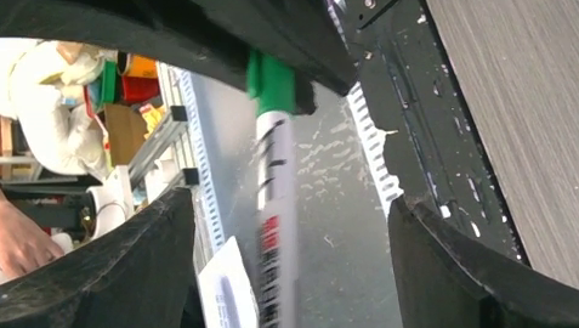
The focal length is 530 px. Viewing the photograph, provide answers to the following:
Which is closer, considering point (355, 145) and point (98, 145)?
point (355, 145)

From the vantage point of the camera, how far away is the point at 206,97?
843 millimetres

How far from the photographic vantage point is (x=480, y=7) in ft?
1.414

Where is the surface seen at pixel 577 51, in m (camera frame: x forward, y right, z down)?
(0.368, 0.208, -0.081)

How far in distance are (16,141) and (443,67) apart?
142.02 inches

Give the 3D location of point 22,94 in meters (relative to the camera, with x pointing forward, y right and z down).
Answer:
(3.067, -1.556, -0.409)

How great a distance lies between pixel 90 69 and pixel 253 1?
3138 millimetres

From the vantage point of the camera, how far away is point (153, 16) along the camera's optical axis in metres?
0.136

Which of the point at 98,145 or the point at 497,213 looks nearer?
the point at 497,213

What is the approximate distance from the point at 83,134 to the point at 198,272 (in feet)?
7.870

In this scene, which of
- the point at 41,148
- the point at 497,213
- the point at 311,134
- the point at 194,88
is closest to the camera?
the point at 497,213

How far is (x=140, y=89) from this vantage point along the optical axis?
9.720ft

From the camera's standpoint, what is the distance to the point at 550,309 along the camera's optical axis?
64mm

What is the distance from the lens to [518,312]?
0.206 feet

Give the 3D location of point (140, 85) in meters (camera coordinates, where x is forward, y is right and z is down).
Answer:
(2.960, -0.840, -0.443)

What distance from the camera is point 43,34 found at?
0.417ft

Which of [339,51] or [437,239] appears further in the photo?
[339,51]

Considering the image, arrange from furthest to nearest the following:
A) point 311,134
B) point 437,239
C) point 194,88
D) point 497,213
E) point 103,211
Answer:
point 103,211 → point 194,88 → point 311,134 → point 497,213 → point 437,239

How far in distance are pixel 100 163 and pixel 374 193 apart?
2.802 metres

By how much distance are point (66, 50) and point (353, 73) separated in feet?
10.339

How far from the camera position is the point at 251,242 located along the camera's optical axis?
2.428 ft

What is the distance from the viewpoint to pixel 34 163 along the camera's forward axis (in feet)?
11.510

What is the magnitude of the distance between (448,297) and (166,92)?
36.75 inches
